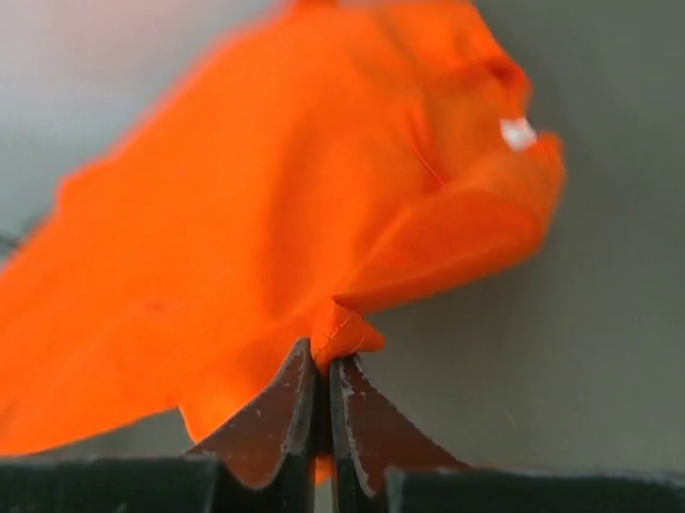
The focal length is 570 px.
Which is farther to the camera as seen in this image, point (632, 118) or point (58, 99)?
point (58, 99)

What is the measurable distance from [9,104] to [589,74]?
0.674 metres

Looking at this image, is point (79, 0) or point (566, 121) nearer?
point (566, 121)

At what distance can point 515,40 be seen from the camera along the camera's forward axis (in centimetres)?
53.4

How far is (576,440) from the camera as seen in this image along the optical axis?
1.335ft

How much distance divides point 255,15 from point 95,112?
10.55 inches

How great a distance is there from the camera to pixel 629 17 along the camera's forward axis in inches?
18.86

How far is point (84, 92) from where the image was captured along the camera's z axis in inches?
28.17

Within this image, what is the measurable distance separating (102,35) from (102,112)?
5.53 inches

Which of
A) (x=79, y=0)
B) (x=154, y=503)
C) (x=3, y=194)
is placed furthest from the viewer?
(x=3, y=194)

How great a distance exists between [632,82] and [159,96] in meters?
0.560

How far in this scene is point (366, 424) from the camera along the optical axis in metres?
0.088

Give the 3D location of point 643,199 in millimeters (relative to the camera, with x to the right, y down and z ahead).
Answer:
(231, -44, 432)

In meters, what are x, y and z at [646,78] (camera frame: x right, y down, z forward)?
(0.246, -0.144, 0.457)

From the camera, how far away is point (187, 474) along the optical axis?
1.29 inches

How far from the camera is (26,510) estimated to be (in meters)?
0.031

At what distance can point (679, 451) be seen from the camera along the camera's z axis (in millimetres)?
374

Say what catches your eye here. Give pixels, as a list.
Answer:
- small white neck label (515,132)
- bunched sleeve (347,331)
